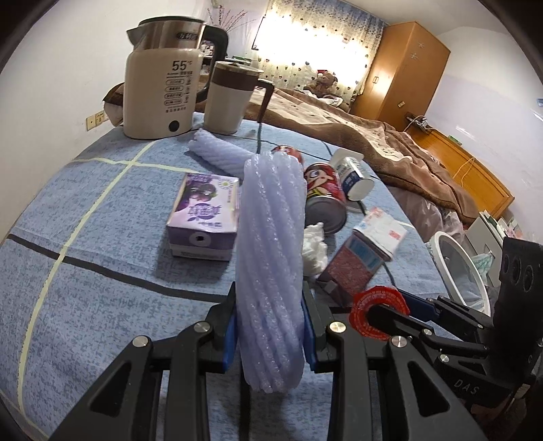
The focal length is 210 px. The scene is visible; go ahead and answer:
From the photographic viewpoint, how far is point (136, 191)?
0.617ft

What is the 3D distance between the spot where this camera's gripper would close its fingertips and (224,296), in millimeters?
36

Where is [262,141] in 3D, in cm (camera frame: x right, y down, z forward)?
(-1.1, -17.0, 36.0)

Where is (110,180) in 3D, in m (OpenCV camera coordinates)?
(-0.183, -0.061, 0.186)

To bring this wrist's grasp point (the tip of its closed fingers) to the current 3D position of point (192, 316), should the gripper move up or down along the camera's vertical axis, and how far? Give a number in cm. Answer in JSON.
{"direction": "down", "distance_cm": 2.1}

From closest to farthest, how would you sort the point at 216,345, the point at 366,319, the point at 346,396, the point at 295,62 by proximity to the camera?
1. the point at 346,396
2. the point at 216,345
3. the point at 366,319
4. the point at 295,62

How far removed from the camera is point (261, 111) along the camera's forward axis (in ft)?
1.194

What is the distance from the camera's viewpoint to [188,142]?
0.956 feet

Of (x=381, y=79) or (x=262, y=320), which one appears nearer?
(x=262, y=320)

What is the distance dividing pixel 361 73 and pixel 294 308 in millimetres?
2985

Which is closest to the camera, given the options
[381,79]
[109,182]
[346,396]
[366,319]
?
[346,396]

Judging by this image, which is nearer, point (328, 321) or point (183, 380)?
point (183, 380)

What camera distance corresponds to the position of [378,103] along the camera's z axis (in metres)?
1.663

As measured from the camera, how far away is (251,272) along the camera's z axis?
8.6 centimetres

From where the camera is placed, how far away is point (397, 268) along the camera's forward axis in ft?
0.735

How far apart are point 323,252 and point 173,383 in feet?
0.470

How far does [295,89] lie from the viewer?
218.3 centimetres

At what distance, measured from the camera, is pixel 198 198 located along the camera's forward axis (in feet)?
0.514

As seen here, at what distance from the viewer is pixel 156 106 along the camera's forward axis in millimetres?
248

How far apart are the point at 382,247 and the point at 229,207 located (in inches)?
4.51

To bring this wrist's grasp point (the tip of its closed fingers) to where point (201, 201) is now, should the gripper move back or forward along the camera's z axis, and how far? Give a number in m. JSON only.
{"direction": "forward", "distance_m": 0.025}

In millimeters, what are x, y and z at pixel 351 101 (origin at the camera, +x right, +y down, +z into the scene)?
(1084, -1731, 2184)

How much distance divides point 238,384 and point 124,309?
0.090 metres

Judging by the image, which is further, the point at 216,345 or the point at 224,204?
the point at 224,204

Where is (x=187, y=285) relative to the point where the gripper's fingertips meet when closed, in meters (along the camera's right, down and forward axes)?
(-0.058, 0.003, 0.010)

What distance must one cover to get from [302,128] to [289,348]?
648 millimetres

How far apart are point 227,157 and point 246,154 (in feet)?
0.080
